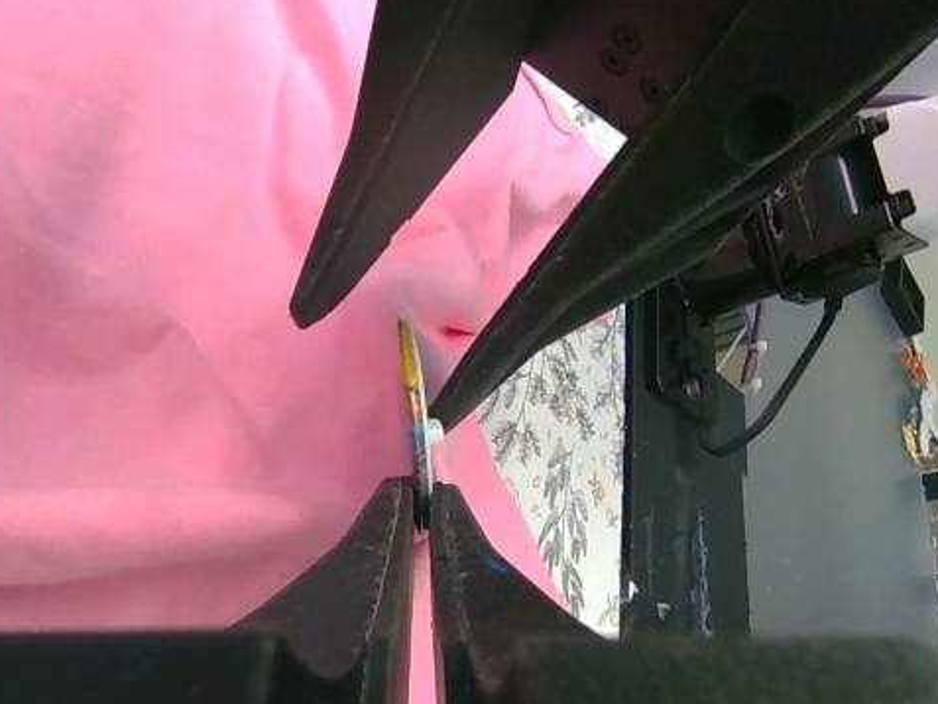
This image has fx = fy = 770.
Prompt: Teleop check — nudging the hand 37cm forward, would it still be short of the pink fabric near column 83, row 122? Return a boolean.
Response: False

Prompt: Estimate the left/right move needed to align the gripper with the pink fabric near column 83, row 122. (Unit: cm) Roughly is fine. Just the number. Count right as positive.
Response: -12

